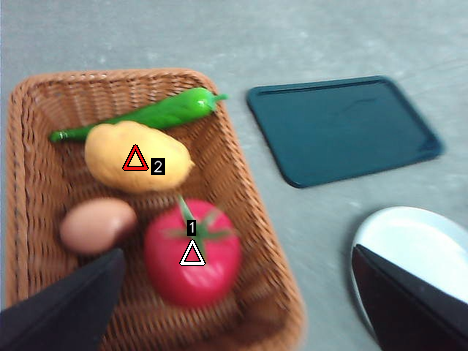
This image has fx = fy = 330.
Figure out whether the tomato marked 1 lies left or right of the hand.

left

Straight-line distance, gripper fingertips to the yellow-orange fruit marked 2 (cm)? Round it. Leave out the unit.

19

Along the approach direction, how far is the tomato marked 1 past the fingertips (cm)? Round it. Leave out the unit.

10

